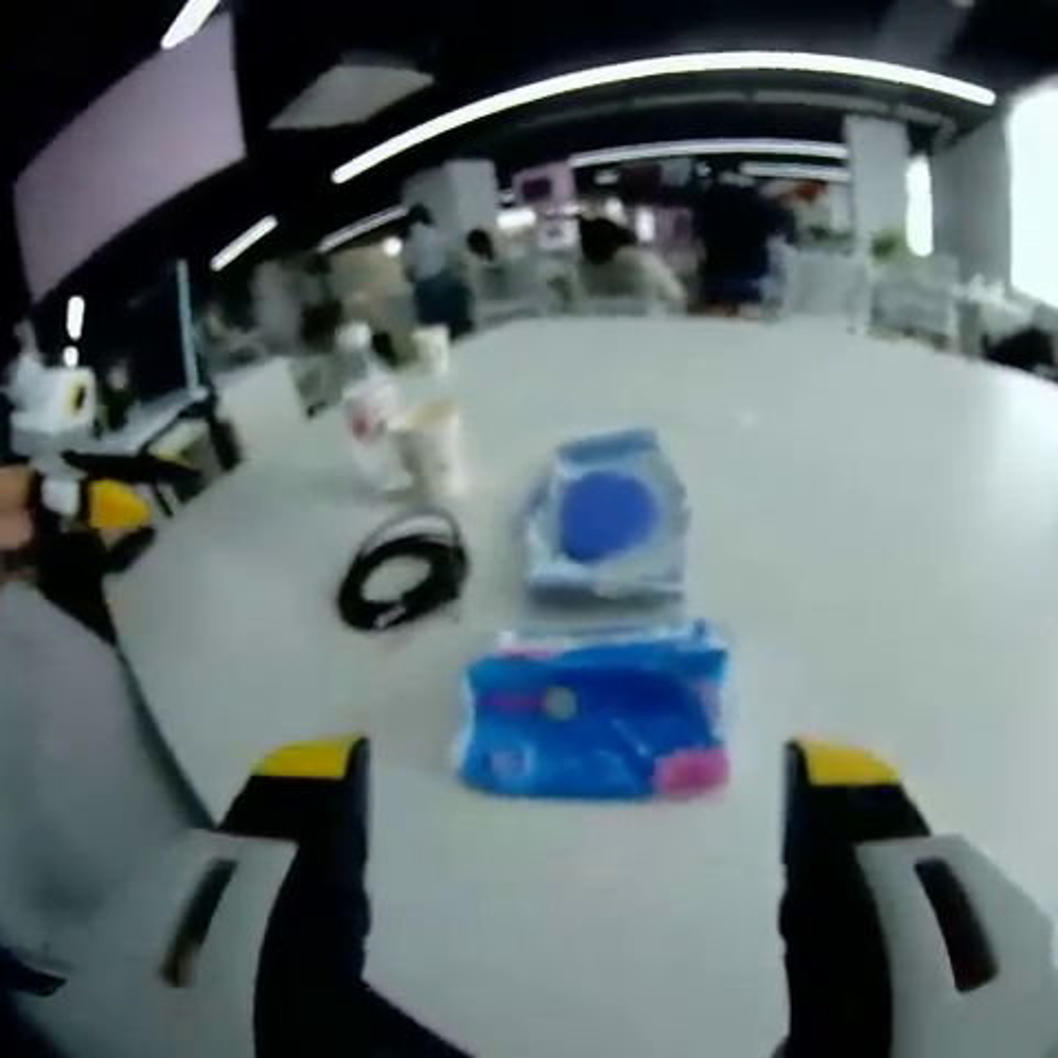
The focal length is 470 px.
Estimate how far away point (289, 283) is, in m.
4.040
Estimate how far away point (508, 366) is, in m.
0.810
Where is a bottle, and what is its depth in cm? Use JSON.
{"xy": [366, 386], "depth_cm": 41.4}
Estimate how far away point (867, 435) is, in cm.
45.0
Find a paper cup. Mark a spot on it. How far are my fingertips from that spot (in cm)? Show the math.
Where the fingertips would meet: pixel (607, 728), depth ≈ 12.8 cm
Paper cup: pixel (426, 430), depth ≈ 39.8 cm
Forward = object depth - fingertip depth = 39.8 - 12.8 = 27.0 cm
Right of the fingertips ≈ -13.9 cm
Down from the fingertips ≈ -15.1 cm
Straight-line distance = √(forward² + right² + down²) = √(27.0² + (-13.9)² + (-15.1)²) = 33.9 cm
